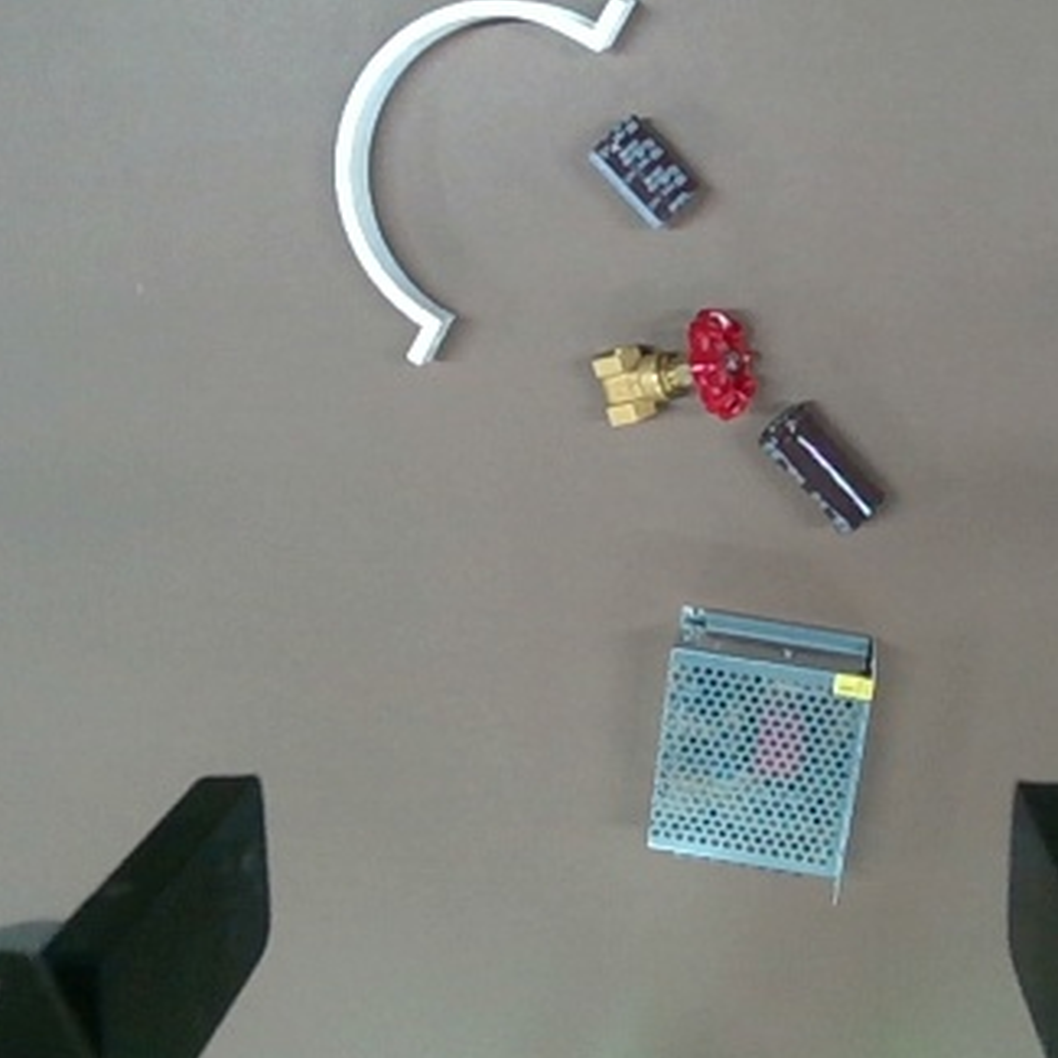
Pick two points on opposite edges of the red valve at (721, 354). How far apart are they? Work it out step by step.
Physical size ≈ 5.0 cm
Endpoints: (716, 312), (729, 418)
Apparent size = √((729 - 716)² + (418 - 312)²) = 107 px
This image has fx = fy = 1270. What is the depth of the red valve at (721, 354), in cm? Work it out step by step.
Depth = focal length · physical size / apparent size = 1270 · 5.0 / 107 = 59.3 cm
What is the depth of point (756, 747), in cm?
61.3
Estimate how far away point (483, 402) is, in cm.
63.4
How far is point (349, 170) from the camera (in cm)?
59.4
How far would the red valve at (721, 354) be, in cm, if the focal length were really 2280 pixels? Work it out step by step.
Depth = focal length · physical size / apparent size = 2280 · 5.0 / 107 = 106.5 cm
